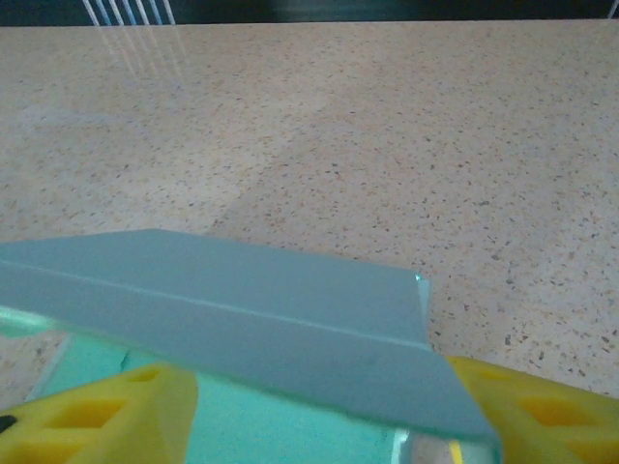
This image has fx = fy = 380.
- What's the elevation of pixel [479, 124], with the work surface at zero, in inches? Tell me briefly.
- It's 0.0 in up.
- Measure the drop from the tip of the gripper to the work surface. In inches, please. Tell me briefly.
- The drop is 3.9 in.
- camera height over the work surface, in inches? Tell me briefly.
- The camera is at 7.6 in.
